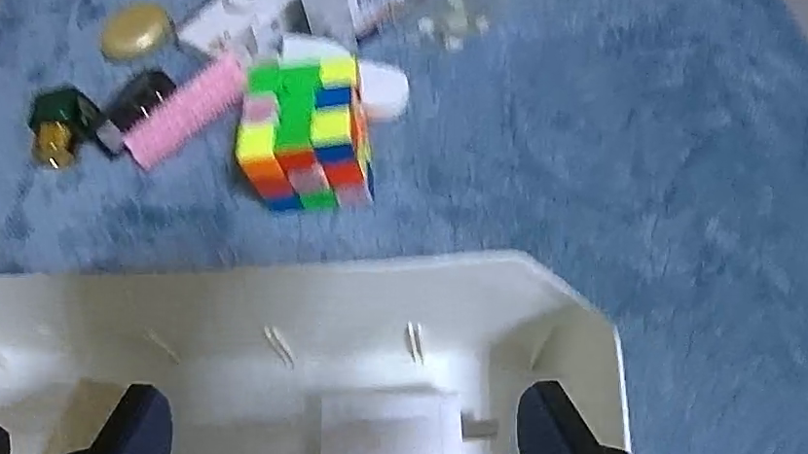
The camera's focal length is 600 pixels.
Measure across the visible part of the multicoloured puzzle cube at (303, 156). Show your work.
Physical size ~ 7.2 cm
Endpoints: (296, 64), (307, 209)
Apparent size = sqrt((307 - 296)**2 + (209 - 64)**2) = 145 px
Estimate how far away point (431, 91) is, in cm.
32.8
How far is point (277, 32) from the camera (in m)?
0.367
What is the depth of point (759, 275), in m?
0.245
